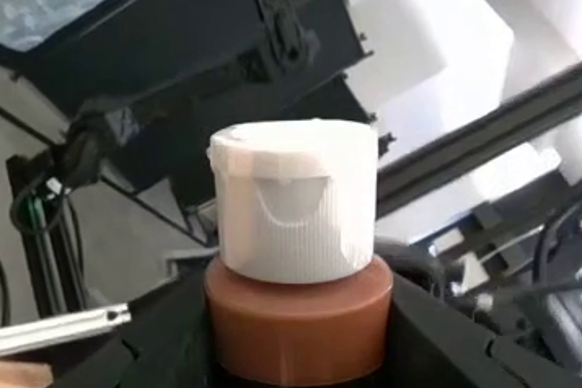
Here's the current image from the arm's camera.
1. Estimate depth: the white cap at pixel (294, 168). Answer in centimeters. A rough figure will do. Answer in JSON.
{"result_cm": 8}
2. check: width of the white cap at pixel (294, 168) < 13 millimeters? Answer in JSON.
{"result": false}
